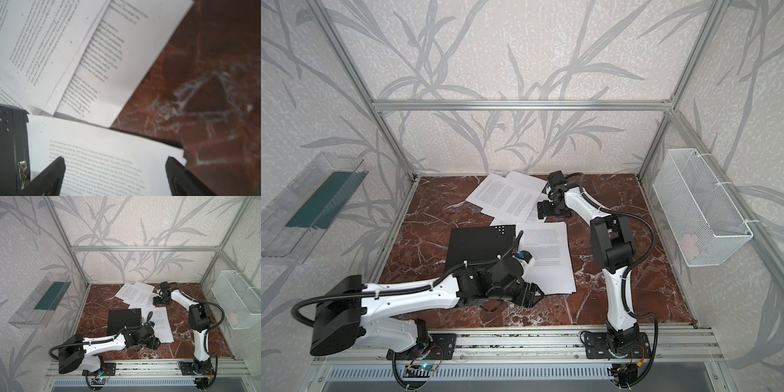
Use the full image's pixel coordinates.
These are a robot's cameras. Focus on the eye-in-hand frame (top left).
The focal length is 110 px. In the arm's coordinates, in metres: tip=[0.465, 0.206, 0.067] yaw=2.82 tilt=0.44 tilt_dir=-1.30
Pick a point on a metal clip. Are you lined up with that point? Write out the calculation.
Metal clip: pixel (22, 171)
Where the gripper would land: (123, 135)
Offset right in the image ≈ -0.179 m
Offset up in the image ≈ -0.080 m
Image right, in the arm's axes = (cos(yaw), sin(yaw)) = (cos(2.82), sin(2.82)) = (-0.949, 0.316)
Image up, in the arm's axes = (-sin(yaw), cos(yaw)) = (-0.316, -0.949)
Move = offset right × image right + offset up × image up = -0.179 × (-0.949, 0.316) + (-0.080) × (-0.316, -0.949) = (0.195, 0.019) m
Target = tip + move = (0.465, 0.206) + (0.195, 0.019) = (0.660, 0.225) m
Length of the move = √(0.195² + 0.019²) = 0.196 m
Lined up (within 0.02 m)? 0.196 ≥ 0.02, so no
